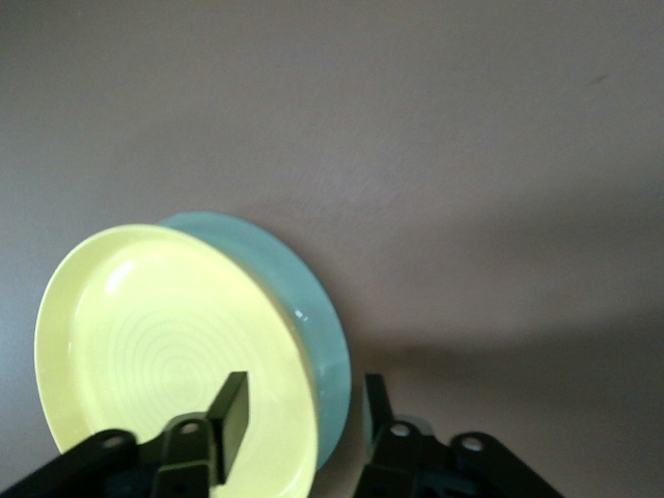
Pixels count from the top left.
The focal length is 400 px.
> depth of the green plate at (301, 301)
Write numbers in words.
twenty-two centimetres
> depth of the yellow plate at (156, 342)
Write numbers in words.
twenty-four centimetres
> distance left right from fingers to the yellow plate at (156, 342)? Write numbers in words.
left ten centimetres
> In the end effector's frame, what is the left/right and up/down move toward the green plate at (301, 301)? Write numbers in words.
left one centimetre / up three centimetres
